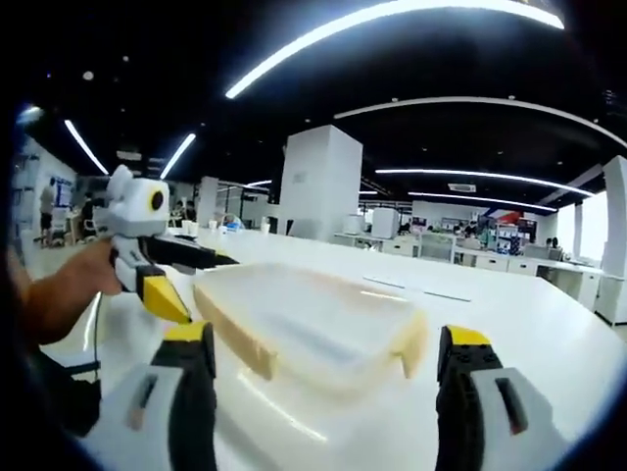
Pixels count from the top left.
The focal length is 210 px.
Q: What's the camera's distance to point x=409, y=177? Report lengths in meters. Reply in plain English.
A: It's about 4.86 metres away.
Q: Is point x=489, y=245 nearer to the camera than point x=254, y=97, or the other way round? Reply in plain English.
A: Point x=254, y=97 is closest.
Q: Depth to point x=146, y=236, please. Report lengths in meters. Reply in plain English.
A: Maybe 0.17 metres.
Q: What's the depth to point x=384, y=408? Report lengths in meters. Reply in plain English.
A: Roughly 0.12 metres from the viewpoint.
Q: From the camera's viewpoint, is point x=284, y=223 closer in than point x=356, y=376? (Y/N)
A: N
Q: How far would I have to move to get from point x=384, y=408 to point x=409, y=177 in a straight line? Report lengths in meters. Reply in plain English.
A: They're about 5.48 metres apart.
